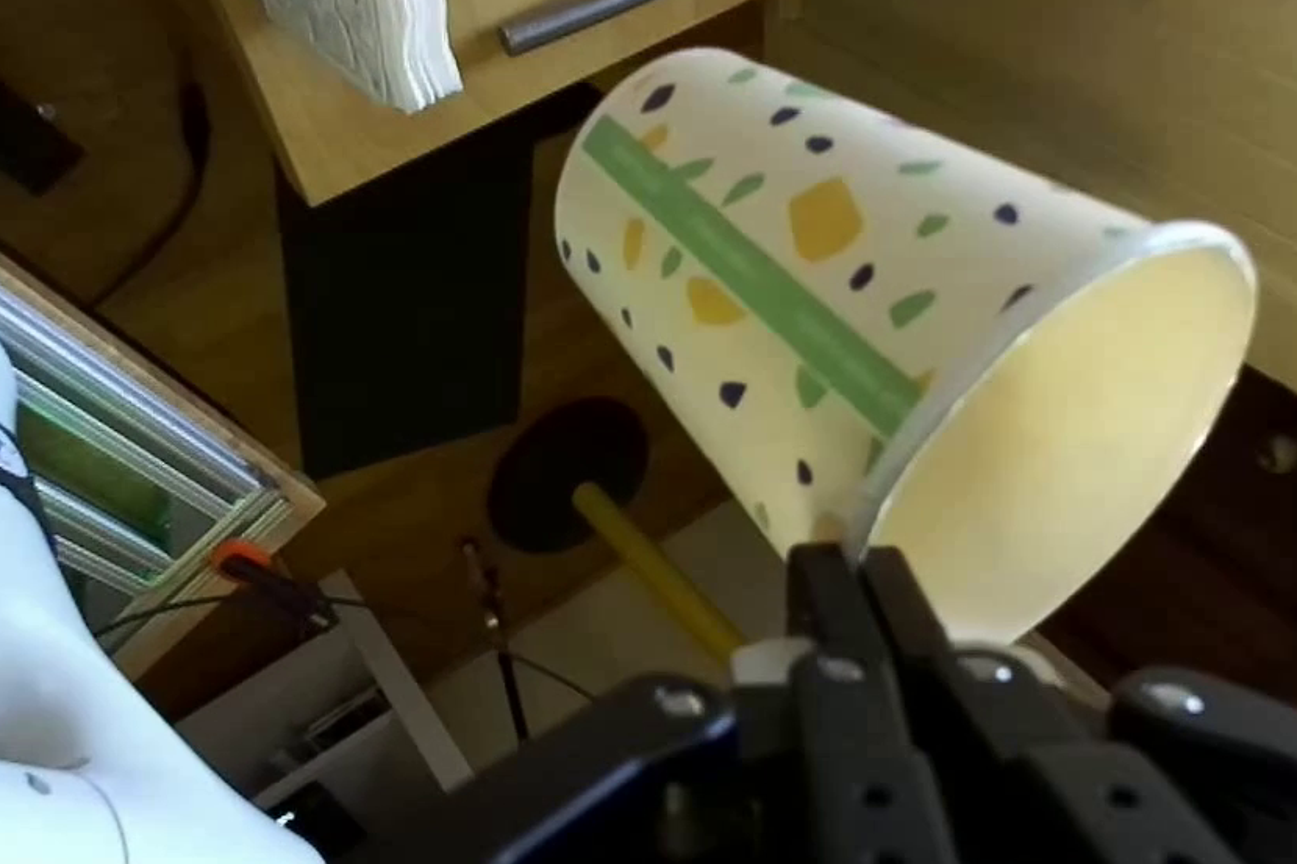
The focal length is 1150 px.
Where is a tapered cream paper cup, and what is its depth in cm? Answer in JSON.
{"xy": [936, 347], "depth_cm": 15.3}
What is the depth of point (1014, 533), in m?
0.217
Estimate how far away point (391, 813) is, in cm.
190.4
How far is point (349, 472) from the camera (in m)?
1.891
